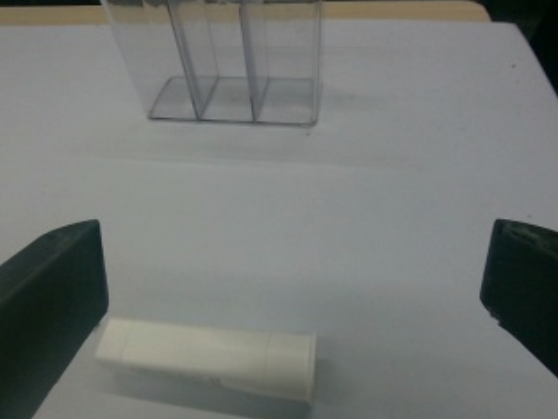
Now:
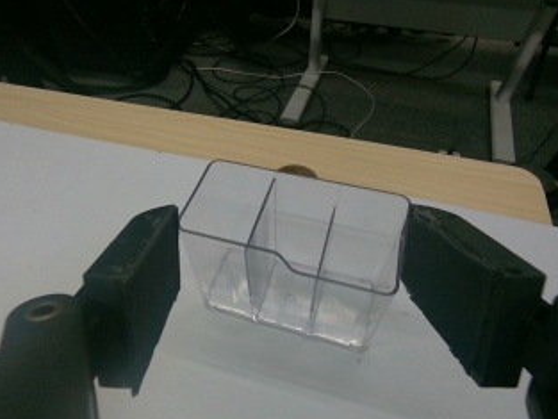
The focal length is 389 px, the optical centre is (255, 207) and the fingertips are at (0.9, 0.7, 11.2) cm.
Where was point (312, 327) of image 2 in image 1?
[258, 115]
